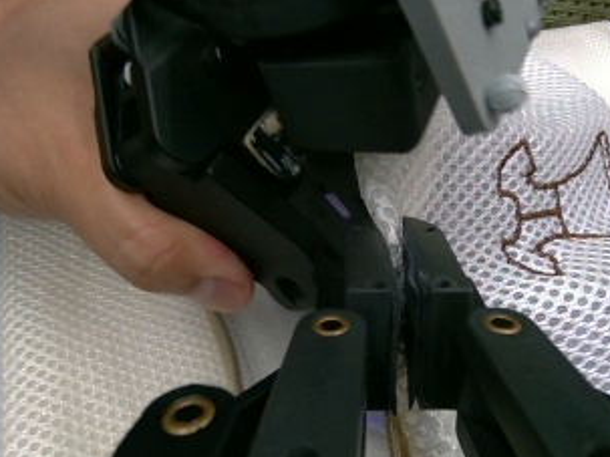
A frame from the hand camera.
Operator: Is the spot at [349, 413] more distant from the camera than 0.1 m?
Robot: Nope.
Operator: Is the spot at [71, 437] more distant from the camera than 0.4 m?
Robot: Nope.
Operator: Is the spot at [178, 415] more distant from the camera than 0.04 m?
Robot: Yep.
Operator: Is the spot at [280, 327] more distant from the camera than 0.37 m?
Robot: Nope.
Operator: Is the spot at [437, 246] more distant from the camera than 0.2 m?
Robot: Nope.
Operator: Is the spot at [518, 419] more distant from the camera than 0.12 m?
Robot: Nope.
